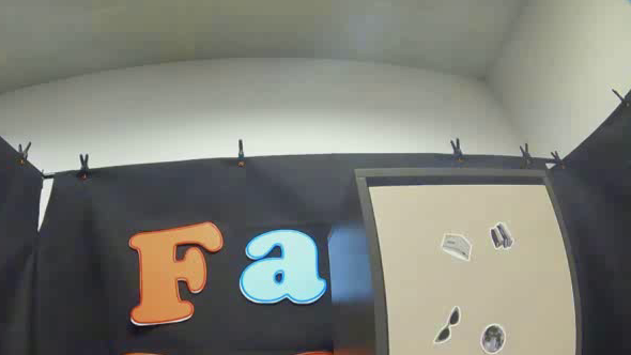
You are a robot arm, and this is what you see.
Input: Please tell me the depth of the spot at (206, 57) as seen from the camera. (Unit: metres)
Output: 2.261 metres
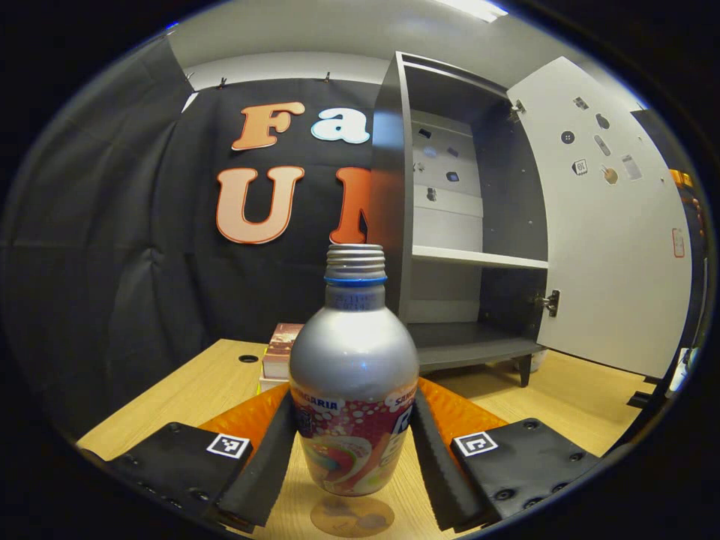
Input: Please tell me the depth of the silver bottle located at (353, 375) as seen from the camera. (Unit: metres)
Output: 0.082 metres
